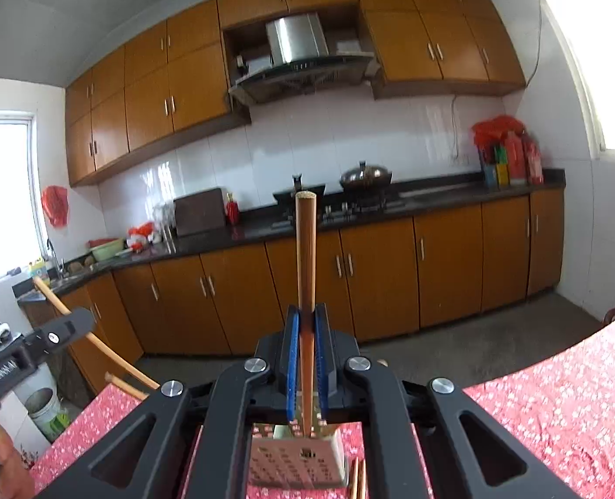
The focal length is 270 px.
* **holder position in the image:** (x=299, y=459)
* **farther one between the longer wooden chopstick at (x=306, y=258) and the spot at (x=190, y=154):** spot at (x=190, y=154)
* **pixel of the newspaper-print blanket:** Can't see any newspaper-print blanket.
